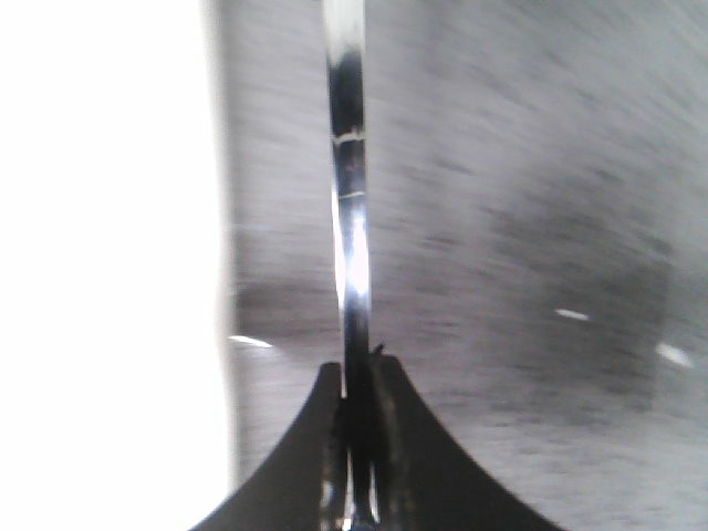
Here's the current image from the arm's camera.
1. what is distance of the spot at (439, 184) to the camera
15.0cm
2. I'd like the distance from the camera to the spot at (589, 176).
14.8cm
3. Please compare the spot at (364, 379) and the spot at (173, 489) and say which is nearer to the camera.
the spot at (364, 379)
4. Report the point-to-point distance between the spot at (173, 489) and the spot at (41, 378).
5.1cm
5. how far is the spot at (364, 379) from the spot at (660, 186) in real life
10.1cm
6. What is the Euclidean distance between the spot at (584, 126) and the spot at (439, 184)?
4.1cm
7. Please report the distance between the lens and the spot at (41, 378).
16.1cm
